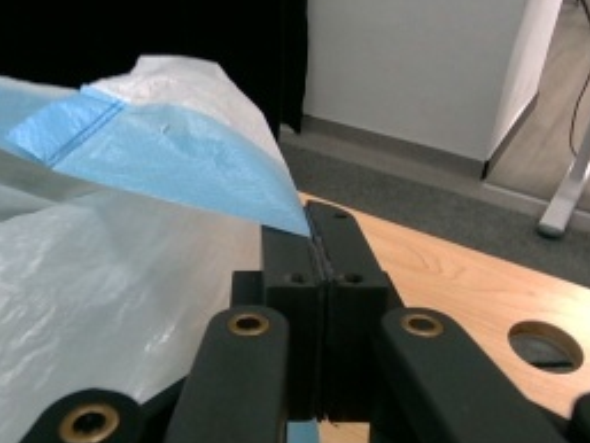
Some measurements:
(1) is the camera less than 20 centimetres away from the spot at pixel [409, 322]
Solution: yes
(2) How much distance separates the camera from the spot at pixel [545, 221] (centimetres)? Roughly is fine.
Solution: 150 centimetres
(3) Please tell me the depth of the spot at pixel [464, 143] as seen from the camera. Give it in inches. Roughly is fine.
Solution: 69 inches
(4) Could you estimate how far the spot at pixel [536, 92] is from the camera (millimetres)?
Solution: 2170 millimetres
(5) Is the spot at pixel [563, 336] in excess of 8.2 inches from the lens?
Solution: yes
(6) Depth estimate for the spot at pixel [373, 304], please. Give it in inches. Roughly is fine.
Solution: 3 inches
